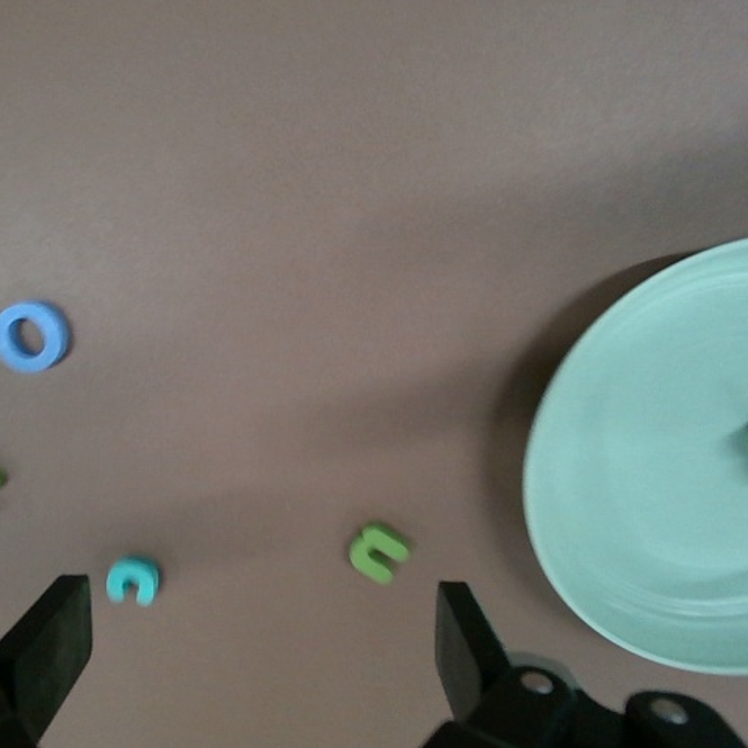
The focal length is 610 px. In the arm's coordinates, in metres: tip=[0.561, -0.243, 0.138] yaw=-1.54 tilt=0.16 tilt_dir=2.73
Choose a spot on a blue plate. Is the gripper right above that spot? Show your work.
Blue plate: at (664, 517)
Where the gripper would land: (300, 442)
Error right in the image ≈ 0.178 m
Error up in the image ≈ -0.036 m
Image right, in the arm's axes = (cos(yaw), sin(yaw)) = (cos(-1.54), sin(-1.54)) = (0.031, -1.000)
Image up, in the arm's axes = (-sin(yaw), cos(yaw)) = (1.000, 0.031)
Move = error right · image right + error up · image up = 0.178 · (0.031, -1.000) + (-0.036) · (1.000, 0.031) = (-0.030, -0.179) m
Target = tip + move = (0.561, -0.243) + (-0.030, -0.179) = (0.531, -0.422) m
Length of the move = √((-0.030)² + (-0.179)²) = 0.181 m
Lined up (within 0.02 m)? 0.181 ≥ 0.02, so no
